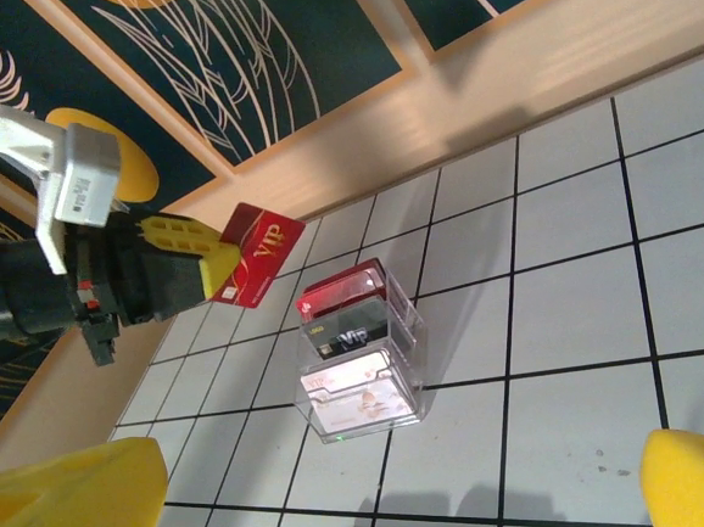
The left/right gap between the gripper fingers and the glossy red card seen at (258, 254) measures 9.7 centimeters left.
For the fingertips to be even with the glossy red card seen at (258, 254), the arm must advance 25.1 centimeters.
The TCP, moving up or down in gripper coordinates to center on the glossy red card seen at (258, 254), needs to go 6.4 centimeters down.
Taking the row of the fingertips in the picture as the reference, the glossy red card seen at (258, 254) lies above it.
